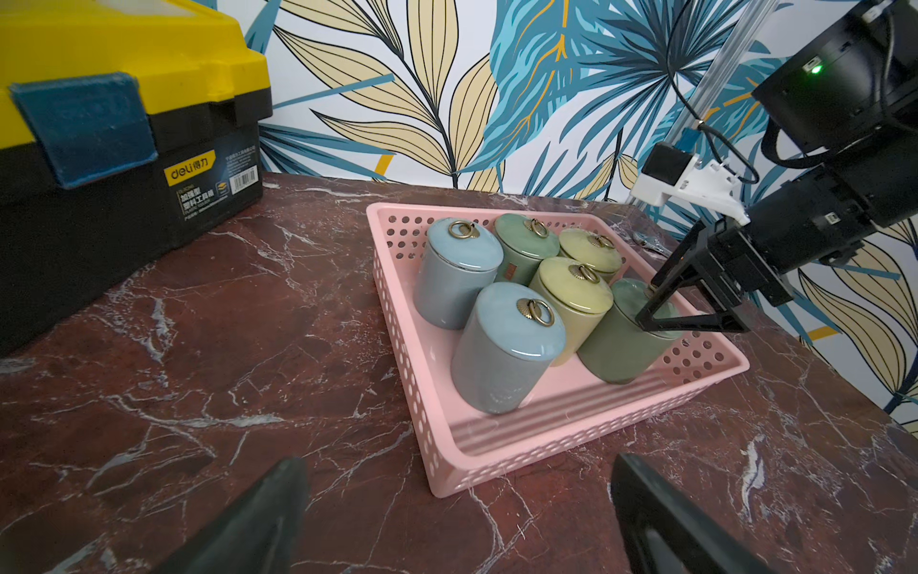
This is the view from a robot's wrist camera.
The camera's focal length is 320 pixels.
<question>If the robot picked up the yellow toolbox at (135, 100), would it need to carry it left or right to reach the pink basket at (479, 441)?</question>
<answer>Right</answer>
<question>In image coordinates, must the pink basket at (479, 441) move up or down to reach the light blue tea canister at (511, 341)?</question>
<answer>Up</answer>
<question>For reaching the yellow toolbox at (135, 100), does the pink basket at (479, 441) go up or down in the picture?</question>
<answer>Up</answer>
